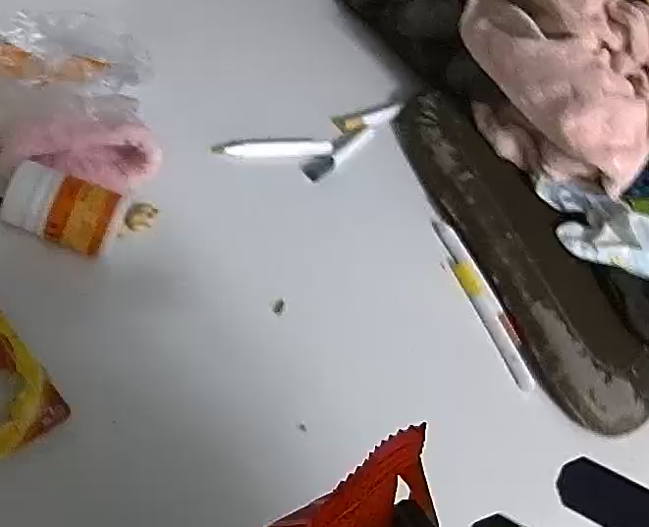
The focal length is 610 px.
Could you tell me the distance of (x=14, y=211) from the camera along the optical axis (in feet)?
1.027

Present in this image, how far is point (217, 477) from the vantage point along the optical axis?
31.3 cm

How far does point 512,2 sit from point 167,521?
64.2 cm

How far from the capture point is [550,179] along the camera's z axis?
631mm

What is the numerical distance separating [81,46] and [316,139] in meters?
0.221

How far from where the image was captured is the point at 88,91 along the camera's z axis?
345 millimetres

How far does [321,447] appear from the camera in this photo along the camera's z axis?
1.182ft

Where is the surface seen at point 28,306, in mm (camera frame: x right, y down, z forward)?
(-164, 22, 309)

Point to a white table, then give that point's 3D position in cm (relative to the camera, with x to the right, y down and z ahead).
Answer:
(223, 324), at (-6.3, 3.8, 37.4)

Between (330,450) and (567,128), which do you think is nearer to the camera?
(330,450)

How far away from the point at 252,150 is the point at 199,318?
0.171 meters

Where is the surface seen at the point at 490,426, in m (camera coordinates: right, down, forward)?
(0.136, 0.122, 0.456)

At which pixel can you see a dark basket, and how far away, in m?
[567,265], 0.586 m

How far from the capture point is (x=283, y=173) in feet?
1.609

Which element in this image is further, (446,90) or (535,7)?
(446,90)

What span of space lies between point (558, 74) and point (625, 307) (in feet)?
0.796

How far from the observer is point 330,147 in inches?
21.15

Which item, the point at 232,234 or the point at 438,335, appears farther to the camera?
the point at 438,335

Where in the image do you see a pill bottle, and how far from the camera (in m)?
(66, 206), 0.319 m

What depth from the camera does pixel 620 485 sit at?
7.01 inches
